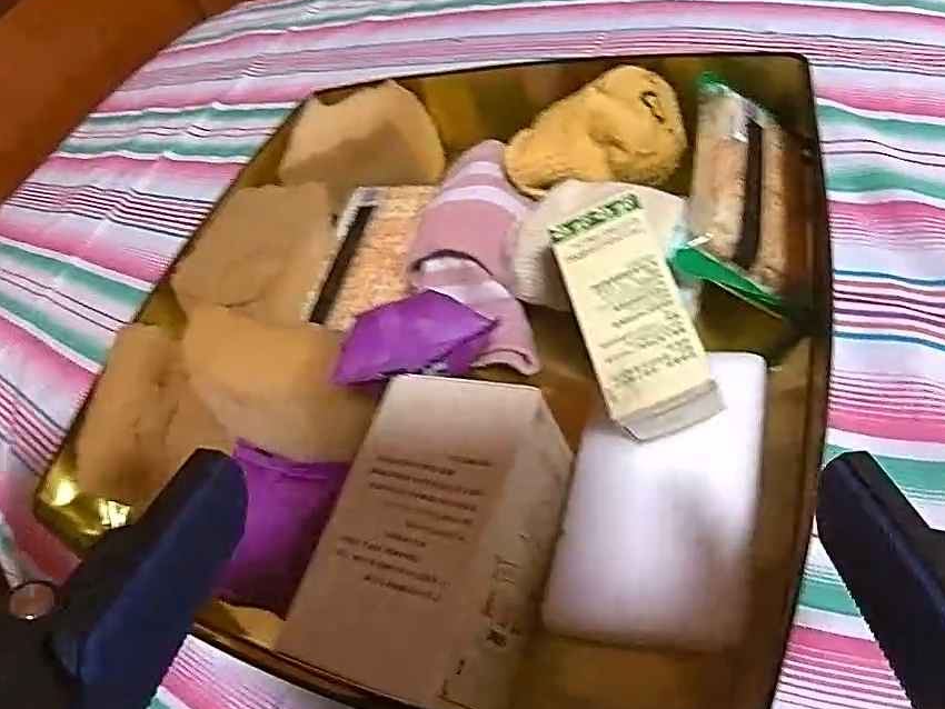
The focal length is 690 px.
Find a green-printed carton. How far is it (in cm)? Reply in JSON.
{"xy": [634, 332], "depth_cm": 18.9}
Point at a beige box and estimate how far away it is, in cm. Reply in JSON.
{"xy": [434, 521], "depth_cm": 16.9}
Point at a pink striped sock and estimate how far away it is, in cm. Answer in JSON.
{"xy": [467, 216], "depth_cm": 27.0}
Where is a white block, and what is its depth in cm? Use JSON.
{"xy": [667, 521], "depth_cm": 18.2}
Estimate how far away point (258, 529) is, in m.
0.20
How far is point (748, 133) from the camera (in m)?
0.26
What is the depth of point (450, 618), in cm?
14.9
